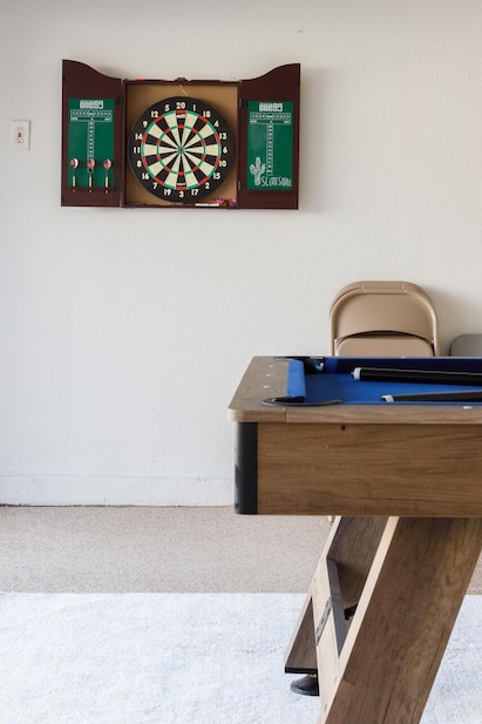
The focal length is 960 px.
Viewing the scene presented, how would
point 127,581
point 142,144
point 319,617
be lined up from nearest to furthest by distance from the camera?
point 319,617 → point 127,581 → point 142,144

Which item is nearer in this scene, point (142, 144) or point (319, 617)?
point (319, 617)

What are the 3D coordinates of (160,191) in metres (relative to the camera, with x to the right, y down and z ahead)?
(-0.36, -0.76, 4.30)

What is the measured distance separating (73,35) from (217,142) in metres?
0.83

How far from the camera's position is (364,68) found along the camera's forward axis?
4.27m

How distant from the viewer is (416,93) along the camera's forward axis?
168 inches

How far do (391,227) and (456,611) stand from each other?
112 inches

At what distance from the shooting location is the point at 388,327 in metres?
4.15

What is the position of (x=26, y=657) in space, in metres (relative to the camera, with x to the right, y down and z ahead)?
(-0.56, 0.77, 2.56)

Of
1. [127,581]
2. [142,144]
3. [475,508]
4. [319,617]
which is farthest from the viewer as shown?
[142,144]

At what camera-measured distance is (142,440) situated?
444 centimetres

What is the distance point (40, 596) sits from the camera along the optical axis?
10.1 ft

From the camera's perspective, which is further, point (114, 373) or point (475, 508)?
point (114, 373)

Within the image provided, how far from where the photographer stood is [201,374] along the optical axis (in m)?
4.42

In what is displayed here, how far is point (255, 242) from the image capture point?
4.35 meters

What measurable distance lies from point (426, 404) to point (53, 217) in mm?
3069

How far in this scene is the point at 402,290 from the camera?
4.20m

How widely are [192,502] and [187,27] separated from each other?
216cm

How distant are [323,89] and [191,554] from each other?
2.13 m

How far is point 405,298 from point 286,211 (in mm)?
668

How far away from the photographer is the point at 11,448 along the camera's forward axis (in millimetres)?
4479

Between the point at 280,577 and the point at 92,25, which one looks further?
the point at 92,25

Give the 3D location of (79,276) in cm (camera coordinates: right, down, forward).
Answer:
(-74, -39, 442)
